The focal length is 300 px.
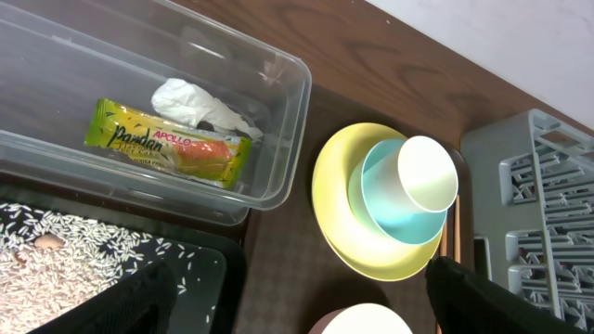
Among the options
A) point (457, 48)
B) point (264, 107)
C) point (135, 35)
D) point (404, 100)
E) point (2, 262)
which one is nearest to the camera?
point (2, 262)

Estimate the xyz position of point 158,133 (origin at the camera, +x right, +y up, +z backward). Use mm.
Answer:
(-125, 31, -267)

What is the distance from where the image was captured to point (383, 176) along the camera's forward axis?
298 millimetres

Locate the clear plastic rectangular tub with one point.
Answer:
(283,139)

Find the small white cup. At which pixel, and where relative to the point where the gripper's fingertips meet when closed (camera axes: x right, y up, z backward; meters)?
(427, 173), offset (0.130, 0.027, -0.209)

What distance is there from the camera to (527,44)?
0.484 meters

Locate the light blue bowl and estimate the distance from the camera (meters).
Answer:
(385,209), 0.316 meters

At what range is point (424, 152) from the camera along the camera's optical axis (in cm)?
30.3

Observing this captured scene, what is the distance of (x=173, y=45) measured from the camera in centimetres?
27.4

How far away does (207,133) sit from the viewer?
0.280 meters

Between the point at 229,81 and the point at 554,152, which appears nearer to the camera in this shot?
the point at 229,81

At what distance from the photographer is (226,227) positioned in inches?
11.33

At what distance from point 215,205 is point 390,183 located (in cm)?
16.6

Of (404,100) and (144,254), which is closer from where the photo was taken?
(144,254)

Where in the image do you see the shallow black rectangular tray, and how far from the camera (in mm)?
(212,272), 275 mm

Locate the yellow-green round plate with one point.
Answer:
(334,218)

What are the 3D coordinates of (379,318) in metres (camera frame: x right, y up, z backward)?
(0.076, -0.144, -0.286)

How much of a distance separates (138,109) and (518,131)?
17.46 inches

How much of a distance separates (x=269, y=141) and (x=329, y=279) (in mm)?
157

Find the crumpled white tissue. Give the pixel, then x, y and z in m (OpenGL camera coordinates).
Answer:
(200, 104), at (-0.093, 0.059, -0.282)

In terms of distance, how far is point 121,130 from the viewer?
0.257 meters

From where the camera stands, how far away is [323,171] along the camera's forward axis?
1.130 ft

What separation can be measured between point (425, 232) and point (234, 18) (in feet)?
1.103
